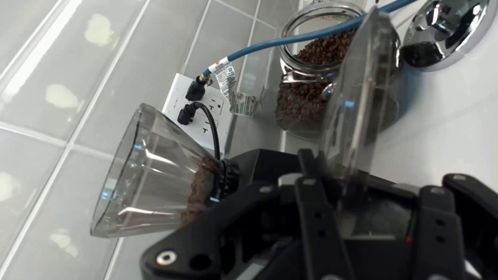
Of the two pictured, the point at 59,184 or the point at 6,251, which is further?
the point at 59,184

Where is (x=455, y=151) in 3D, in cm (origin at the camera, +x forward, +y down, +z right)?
(33.9, 1.3, 23.7)

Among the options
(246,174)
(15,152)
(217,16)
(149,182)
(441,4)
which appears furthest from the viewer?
(217,16)

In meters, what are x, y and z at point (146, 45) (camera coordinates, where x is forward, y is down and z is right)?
(0.523, -0.164, -0.176)

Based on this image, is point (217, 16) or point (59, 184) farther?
point (217, 16)

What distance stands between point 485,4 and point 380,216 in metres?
0.40

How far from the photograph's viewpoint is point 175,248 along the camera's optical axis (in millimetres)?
89

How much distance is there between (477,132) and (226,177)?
0.902ft

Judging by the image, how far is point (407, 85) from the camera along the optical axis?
1.457 ft

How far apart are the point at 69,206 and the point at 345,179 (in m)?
0.37

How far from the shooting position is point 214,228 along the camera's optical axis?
0.10 metres

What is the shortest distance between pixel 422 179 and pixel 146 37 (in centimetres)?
48.4

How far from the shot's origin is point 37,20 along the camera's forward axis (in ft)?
1.51

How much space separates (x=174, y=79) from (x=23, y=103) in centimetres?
21.0

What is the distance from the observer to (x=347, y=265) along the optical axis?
0.07m

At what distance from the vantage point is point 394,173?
0.41 metres

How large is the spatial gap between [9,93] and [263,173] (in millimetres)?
362

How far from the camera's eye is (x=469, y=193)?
113mm

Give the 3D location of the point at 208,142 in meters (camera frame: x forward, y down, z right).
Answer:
(0.486, 0.005, -0.065)

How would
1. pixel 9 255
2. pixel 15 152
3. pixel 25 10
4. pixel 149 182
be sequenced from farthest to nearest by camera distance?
pixel 25 10, pixel 15 152, pixel 9 255, pixel 149 182

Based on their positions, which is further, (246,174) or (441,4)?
(441,4)

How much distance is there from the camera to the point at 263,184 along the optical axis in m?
0.12

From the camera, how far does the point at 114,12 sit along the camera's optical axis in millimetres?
525
